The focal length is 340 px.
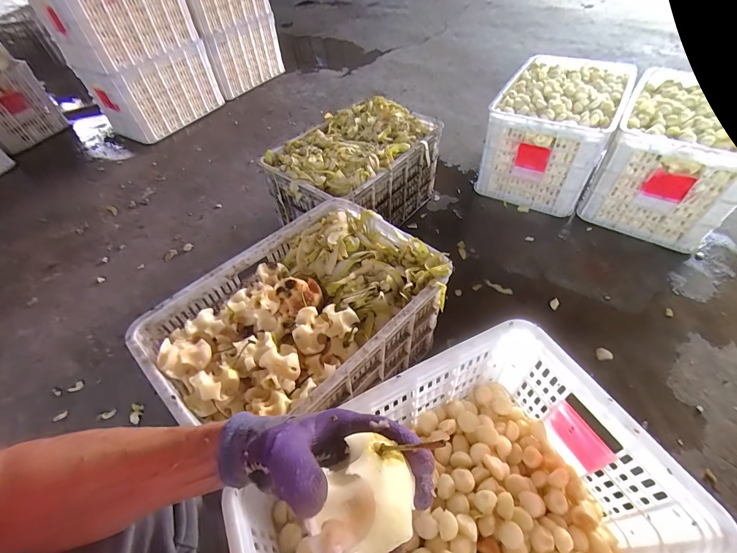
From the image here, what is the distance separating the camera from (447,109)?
171.1 cm

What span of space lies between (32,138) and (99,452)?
2.271 meters

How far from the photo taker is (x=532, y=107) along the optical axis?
3.493 ft

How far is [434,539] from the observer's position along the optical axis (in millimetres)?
503

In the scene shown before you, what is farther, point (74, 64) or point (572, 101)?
point (74, 64)

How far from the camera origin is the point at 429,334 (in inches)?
31.17

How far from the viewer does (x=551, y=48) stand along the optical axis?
2.210m

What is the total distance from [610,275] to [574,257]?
0.361 feet

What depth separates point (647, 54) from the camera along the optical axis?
2060 millimetres

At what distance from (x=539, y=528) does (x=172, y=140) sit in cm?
201.9

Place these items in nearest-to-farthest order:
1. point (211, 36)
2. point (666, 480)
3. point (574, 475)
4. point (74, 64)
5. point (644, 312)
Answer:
1. point (666, 480)
2. point (574, 475)
3. point (644, 312)
4. point (74, 64)
5. point (211, 36)

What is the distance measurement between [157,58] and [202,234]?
96.8 centimetres

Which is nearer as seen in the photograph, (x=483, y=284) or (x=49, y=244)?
(x=483, y=284)

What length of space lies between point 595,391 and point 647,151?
79.4cm

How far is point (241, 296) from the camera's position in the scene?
2.260ft

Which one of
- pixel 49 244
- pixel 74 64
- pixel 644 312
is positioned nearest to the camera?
pixel 644 312

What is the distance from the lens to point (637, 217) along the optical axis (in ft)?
3.454

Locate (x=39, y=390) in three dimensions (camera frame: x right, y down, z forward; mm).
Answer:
(-829, 286, 864)

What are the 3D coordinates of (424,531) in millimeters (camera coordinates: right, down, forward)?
(83, 377, 507)

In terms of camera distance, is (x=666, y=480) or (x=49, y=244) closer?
(x=666, y=480)

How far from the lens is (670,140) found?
0.905 metres

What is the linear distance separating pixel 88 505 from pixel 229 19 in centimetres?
218.1

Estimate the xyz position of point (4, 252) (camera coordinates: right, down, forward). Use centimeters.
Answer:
(-129.2, -8.4, 121.8)
